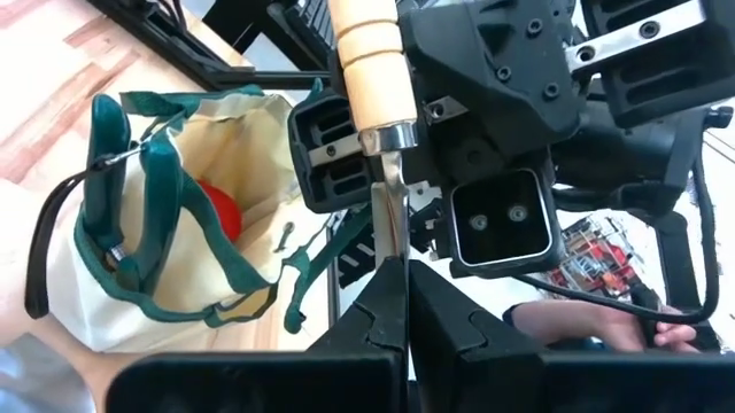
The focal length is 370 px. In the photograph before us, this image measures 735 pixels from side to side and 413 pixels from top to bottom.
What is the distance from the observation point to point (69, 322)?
23.5 centimetres

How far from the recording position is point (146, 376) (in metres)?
0.036

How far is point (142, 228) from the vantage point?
17.9cm

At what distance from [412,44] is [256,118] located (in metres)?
0.284

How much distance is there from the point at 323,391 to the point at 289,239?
0.269 meters

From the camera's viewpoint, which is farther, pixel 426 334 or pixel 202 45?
pixel 202 45

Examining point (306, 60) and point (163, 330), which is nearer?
point (163, 330)

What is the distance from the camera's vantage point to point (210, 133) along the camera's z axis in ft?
1.066

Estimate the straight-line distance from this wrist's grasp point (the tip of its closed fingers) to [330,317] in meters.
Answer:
0.387

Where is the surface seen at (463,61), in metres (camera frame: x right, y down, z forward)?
(0.028, -0.045, 0.112)

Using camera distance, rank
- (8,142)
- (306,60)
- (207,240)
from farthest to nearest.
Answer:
1. (306,60)
2. (8,142)
3. (207,240)

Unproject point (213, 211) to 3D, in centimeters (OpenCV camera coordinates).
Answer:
(-8.3, 0.1, 19.5)

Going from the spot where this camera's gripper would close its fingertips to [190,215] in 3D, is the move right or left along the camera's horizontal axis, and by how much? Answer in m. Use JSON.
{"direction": "left", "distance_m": 0.106}

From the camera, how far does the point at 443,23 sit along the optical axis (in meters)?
0.109

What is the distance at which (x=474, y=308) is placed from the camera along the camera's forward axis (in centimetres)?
7.4

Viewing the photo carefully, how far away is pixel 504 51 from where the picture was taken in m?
0.125

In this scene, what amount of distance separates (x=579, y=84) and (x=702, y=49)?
34 mm

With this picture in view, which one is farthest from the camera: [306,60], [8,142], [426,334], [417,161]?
[306,60]

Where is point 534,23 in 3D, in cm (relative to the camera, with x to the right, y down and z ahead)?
(5.4, -6.2, 12.2)

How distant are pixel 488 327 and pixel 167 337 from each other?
24.8 cm

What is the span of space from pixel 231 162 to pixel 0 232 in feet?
0.595

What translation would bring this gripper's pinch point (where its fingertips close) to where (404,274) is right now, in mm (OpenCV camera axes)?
(-2, -3, -17)

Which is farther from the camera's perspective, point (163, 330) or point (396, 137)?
point (163, 330)

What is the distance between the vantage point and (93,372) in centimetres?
24.1

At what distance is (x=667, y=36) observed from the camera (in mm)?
115

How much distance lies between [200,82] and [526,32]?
53.5 cm

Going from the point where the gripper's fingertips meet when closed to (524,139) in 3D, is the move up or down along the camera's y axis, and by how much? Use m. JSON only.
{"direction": "up", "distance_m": 0.044}
